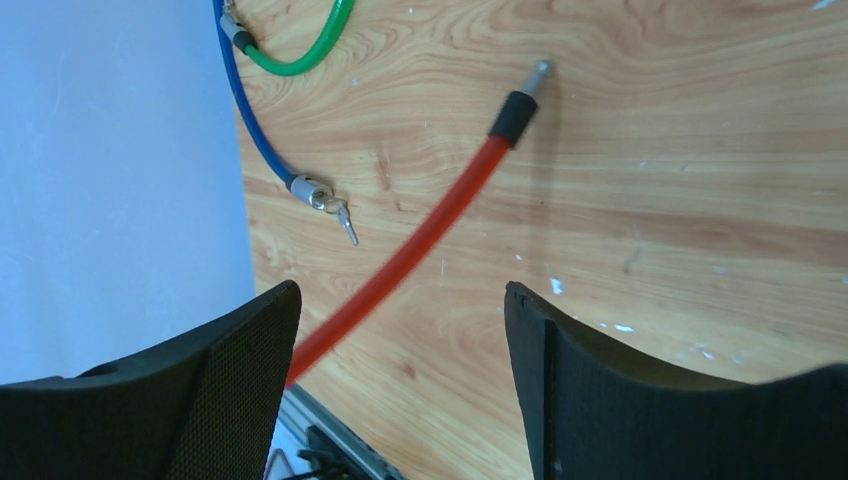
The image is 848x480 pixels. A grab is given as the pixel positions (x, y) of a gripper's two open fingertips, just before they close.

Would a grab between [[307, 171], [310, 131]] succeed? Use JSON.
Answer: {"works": false, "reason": "finger_hits_object"}

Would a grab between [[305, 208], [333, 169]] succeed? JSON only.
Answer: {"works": true}

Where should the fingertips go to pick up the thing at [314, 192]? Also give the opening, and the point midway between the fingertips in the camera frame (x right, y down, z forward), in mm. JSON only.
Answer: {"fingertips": [[314, 214], [323, 163]], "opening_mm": 57, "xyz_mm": [-99, -46, 420]}

